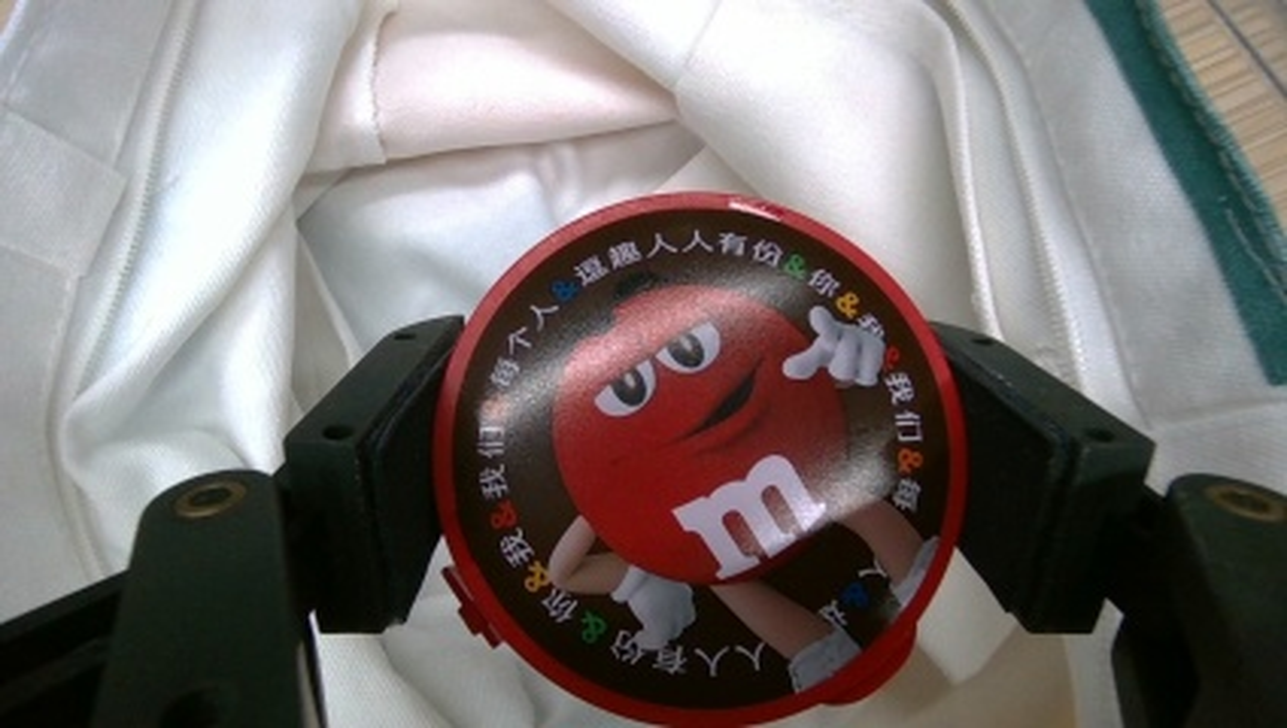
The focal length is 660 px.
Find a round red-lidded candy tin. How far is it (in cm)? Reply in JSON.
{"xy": [699, 432], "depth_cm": 6.9}
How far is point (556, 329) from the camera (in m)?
0.072
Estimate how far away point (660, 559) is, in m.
0.067
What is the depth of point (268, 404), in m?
0.158
